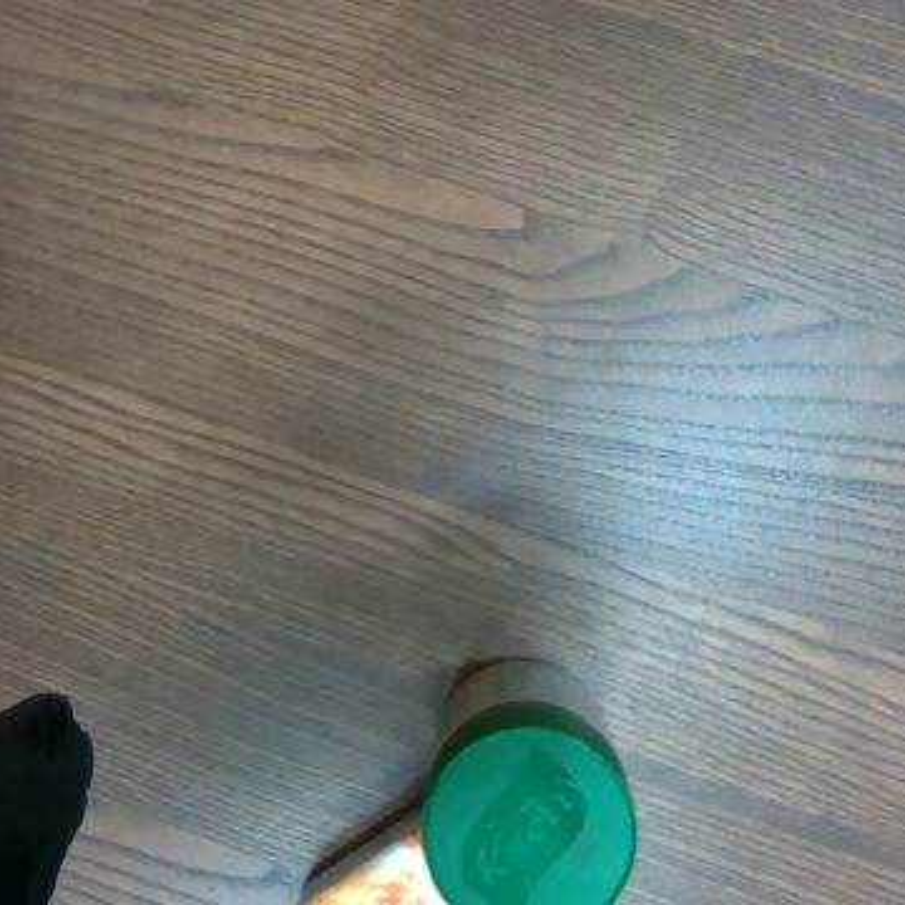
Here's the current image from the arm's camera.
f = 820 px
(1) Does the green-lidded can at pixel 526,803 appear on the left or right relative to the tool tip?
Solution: right
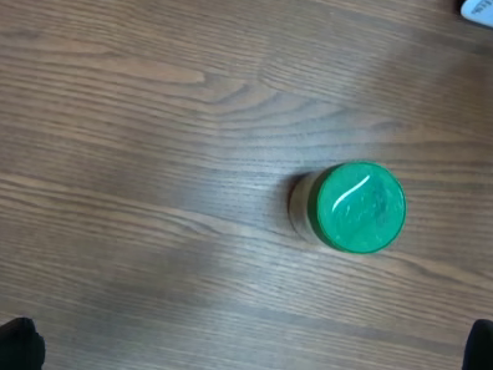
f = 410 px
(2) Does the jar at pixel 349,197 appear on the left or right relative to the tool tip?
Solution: right
